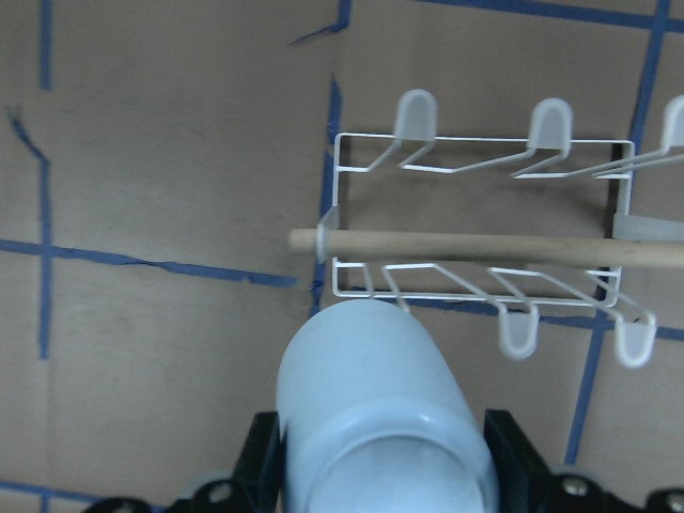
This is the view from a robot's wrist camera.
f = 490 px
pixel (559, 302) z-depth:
401 mm
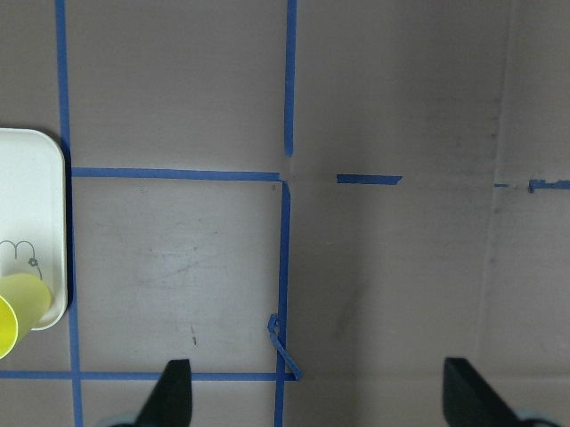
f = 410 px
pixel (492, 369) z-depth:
506 mm
